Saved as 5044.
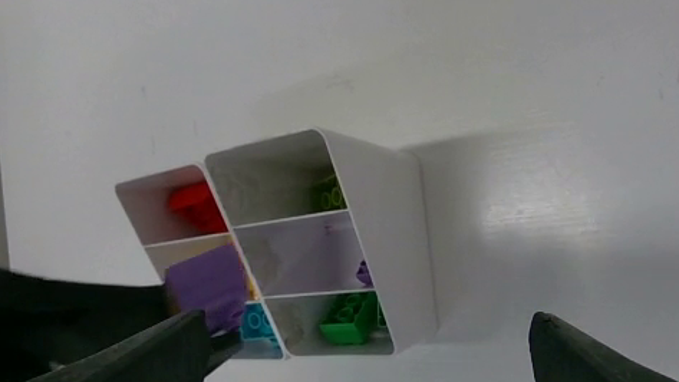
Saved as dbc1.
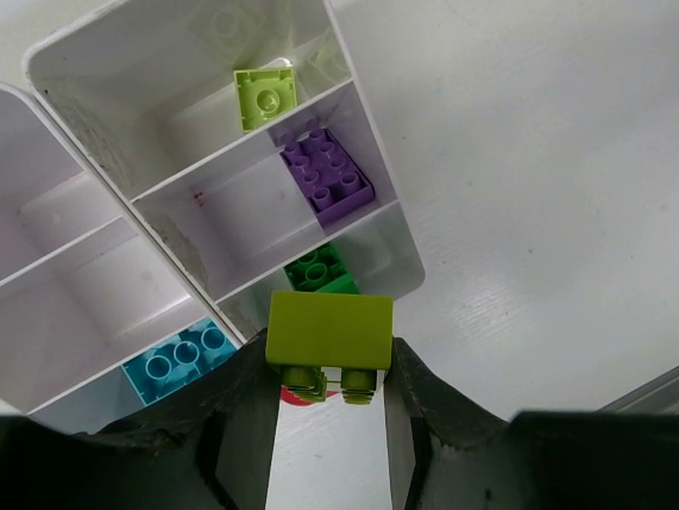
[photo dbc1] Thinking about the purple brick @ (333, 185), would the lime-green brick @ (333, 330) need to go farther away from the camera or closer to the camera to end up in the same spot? farther
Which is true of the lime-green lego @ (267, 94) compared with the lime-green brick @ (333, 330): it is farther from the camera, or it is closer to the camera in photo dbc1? farther
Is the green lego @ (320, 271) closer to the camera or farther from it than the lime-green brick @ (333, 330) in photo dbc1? farther
